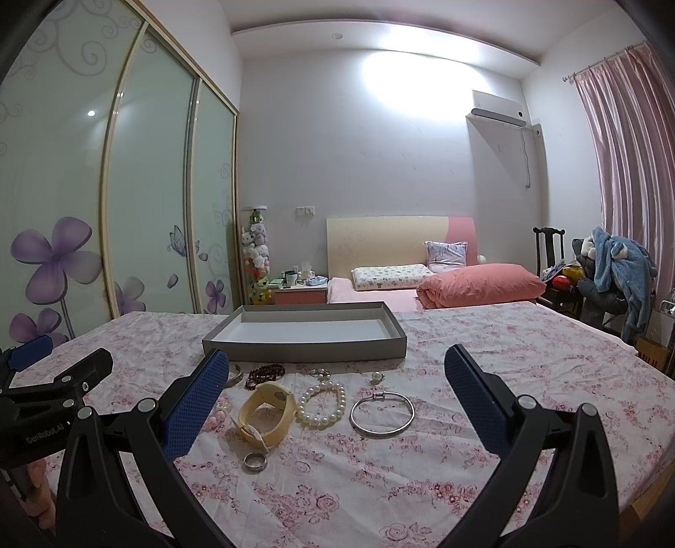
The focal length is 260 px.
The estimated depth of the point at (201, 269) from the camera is 173.9cm.
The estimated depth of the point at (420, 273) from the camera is 208.5cm.
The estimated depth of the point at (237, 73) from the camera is 204.6cm.
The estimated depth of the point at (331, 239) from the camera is 241.5cm.
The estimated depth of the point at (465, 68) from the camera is 216.3cm.
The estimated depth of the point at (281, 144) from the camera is 234.6cm.
